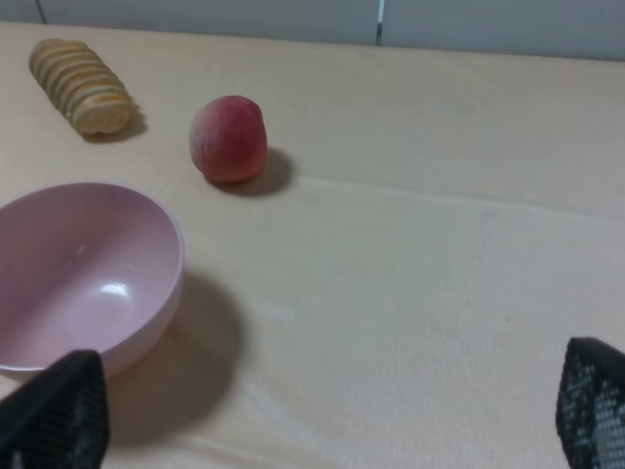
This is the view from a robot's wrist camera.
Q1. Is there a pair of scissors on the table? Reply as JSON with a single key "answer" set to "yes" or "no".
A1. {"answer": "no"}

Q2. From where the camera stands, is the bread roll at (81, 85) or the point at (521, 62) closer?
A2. bread roll at (81, 85)

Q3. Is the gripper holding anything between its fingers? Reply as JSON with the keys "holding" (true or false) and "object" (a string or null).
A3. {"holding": false, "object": null}

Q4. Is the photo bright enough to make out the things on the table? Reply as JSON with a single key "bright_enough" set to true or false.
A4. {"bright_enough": true}

